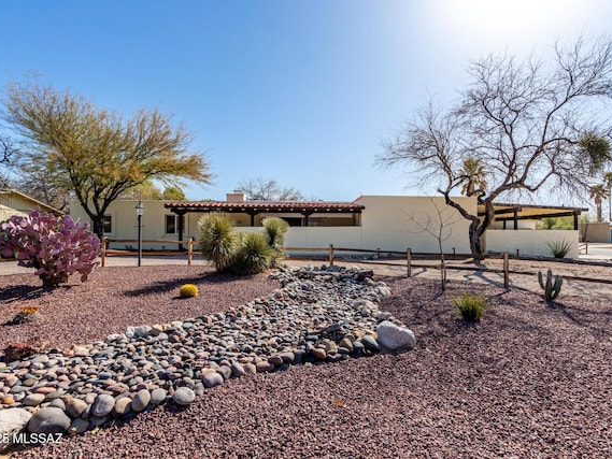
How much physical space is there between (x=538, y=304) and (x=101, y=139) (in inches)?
722

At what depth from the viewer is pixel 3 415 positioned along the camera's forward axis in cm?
261

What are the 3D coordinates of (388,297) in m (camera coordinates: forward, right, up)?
(6.81, 1.79, -1.46)

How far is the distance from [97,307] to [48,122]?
46.0 feet

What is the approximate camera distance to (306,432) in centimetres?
249

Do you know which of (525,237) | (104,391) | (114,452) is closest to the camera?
(114,452)

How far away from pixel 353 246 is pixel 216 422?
1471 centimetres

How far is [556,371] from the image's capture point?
3412mm

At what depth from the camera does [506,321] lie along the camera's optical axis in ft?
15.9

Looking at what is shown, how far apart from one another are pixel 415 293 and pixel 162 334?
4.91 metres

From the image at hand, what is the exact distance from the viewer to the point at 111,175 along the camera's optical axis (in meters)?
15.8

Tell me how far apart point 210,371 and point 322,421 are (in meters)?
1.37

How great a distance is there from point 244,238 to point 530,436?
7.38 m

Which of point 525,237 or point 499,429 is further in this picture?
point 525,237

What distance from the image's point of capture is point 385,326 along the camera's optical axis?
14.3 ft

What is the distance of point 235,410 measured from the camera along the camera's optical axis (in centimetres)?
280

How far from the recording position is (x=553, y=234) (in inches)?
661

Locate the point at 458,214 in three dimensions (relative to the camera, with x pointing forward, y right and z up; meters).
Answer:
(16.70, 8.12, 0.79)

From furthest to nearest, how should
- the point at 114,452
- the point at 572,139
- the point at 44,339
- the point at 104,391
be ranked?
1. the point at 572,139
2. the point at 44,339
3. the point at 104,391
4. the point at 114,452

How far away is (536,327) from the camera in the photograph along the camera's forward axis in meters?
4.65

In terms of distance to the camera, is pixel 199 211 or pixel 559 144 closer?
pixel 559 144

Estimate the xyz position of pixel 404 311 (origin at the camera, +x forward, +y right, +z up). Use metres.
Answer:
(5.71, 1.79, -1.48)

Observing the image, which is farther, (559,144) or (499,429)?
(559,144)
